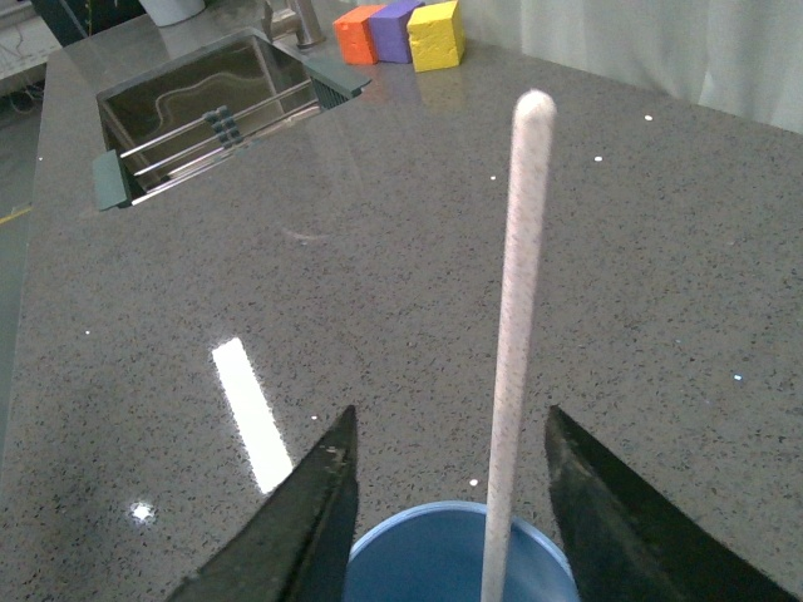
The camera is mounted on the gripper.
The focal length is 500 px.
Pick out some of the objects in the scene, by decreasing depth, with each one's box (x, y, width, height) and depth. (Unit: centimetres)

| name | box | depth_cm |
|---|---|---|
| orange block | [334, 5, 50, 60] | 71.1 |
| purple block | [369, 0, 56, 63] | 67.4 |
| yellow block | [408, 1, 56, 70] | 62.8 |
| white stick | [482, 90, 74, 512] | 7.2 |

